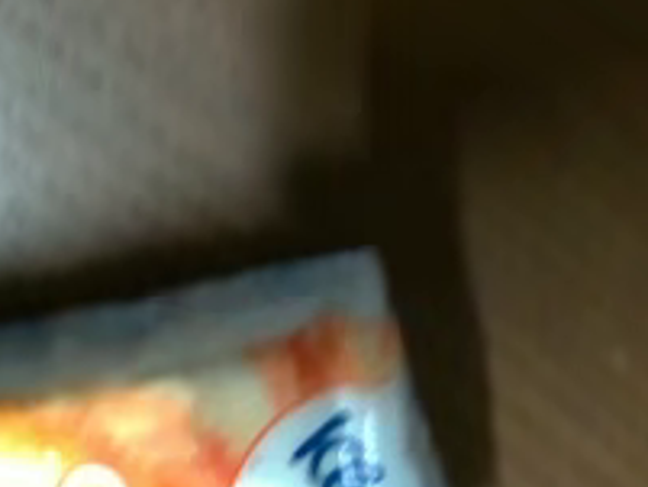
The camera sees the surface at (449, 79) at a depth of 5 in.
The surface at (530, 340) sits 6 in from the camera.
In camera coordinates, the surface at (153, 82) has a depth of 5 in.
